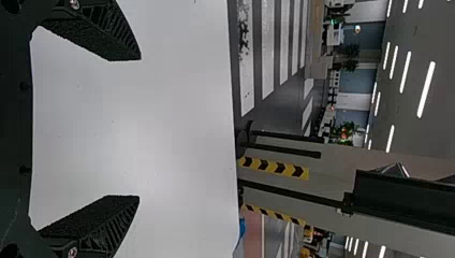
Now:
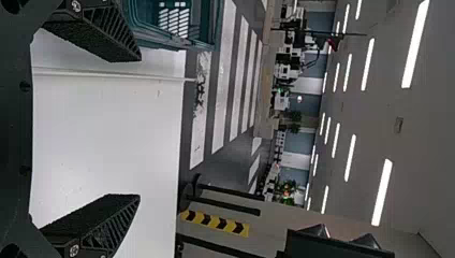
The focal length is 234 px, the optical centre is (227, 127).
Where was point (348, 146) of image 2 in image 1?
[424, 77]
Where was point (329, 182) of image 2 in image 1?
[396, 120]
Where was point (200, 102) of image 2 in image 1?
[244, 43]
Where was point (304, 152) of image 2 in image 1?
[362, 91]
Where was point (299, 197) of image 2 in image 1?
[359, 139]
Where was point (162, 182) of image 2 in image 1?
[216, 118]
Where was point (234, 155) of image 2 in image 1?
[286, 99]
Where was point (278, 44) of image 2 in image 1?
out of view
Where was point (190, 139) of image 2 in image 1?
[239, 85]
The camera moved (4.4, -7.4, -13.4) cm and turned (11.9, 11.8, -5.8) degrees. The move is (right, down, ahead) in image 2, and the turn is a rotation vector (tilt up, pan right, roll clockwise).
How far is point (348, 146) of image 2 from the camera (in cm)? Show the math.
Same point in image 1: (424, 77)
Lens distortion: small
With the camera's turn undone = (424, 77) rotated by (-11.9, -11.8, 5.8) degrees = (352, 145)
Parallax in x = 352 - 348 = 4 px, too small to triangulate
Depth by eye ~ 650.9 cm
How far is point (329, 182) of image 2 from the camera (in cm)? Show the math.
Same point in image 1: (396, 120)
Lens distortion: small
With the camera's turn undone = (396, 120) rotated by (-11.9, -11.8, 5.8) degrees = (332, 181)
Parallax in x = 332 - 329 = 3 px, too small to triangulate
Depth by eye ~ 825.1 cm
